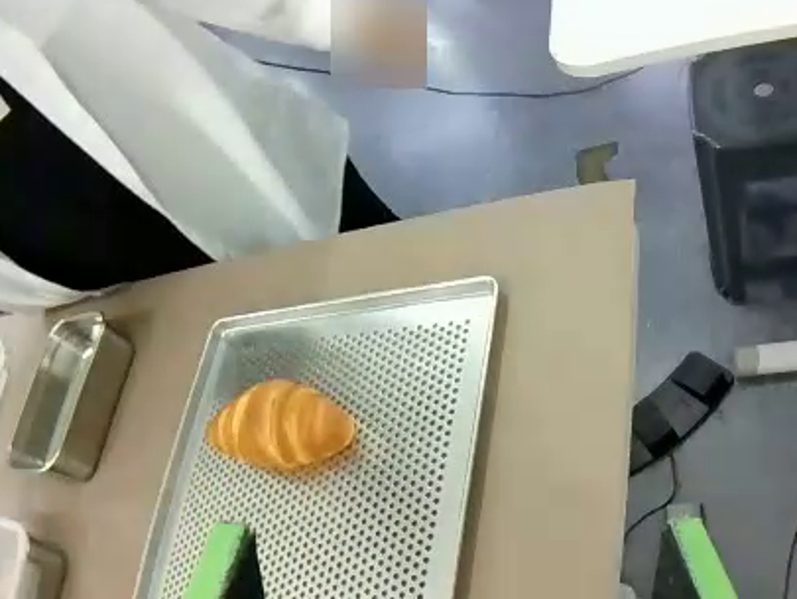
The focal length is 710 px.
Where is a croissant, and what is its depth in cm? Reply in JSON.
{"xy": [282, 426], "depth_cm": 51.3}
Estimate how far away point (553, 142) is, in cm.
185.7
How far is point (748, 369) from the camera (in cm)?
127.0
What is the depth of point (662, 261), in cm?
152.2
